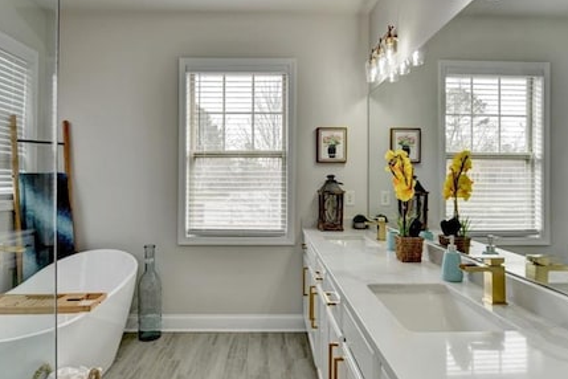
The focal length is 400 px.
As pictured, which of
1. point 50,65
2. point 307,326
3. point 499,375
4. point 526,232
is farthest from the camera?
point 307,326

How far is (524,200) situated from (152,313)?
2.96m

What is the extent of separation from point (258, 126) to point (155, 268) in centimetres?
151

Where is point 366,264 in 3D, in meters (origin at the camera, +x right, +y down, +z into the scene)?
(0.40, 0.37, 1.96)

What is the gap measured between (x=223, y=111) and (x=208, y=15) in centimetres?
86

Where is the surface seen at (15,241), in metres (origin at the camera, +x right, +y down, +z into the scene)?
(-1.09, 0.21, 1.65)

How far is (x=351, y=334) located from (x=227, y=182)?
2272 millimetres

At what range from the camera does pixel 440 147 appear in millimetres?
1902

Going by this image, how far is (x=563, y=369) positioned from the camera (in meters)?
0.87

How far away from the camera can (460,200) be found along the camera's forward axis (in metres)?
1.78

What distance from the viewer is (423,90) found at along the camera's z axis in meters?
2.11

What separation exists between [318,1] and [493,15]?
2.01 metres

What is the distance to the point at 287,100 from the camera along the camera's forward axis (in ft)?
11.3

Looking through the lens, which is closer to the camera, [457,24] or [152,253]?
[457,24]

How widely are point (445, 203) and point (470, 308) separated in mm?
627

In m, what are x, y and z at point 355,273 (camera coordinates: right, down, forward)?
(0.32, 0.37, 1.76)

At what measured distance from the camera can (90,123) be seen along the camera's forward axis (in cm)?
349

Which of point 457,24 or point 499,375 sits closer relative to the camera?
point 499,375

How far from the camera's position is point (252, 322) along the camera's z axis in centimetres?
348

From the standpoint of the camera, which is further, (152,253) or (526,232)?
(152,253)

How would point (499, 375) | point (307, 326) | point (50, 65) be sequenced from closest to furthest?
point (499, 375), point (50, 65), point (307, 326)

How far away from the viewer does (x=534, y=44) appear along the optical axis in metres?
1.27

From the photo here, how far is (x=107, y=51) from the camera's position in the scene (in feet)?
11.4
